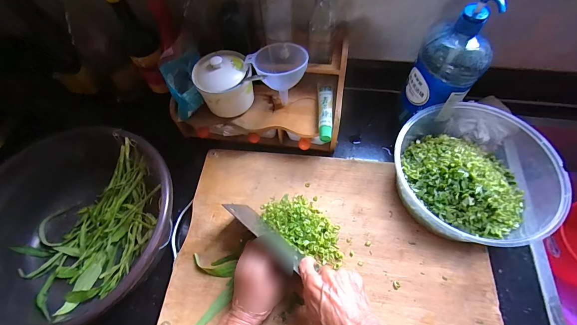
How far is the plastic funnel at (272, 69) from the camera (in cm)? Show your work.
Edges: (248, 54), (291, 88)
Physical span ~ 9.8 cm
Apparent span = sqrt((291 - 248)**2 + (88 - 54)**2) = 55 px
Focal length ~ 280 px
Distance from the camera = focal length * physical span / apparent span = 280 * 9.8 / 55 = 49.9 cm
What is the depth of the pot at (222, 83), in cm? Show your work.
Edges: (222, 50), (222, 117)
Physical span ~ 12.2 cm
Apparent span = 117 - 50 = 67 px
Distance from the camera = focal length * physical span / apparent span = 280 * 12.2 / 67 = 51.0 cm
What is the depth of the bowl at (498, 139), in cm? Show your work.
Edges: (395, 173), (568, 174)
Physical span ~ 29.1 cm
Apparent span = sqrt((568 - 395)**2 + (174 - 173)**2) = 173 px
Distance from the camera = focal length * physical span / apparent span = 280 * 29.1 / 173 = 47.1 cm
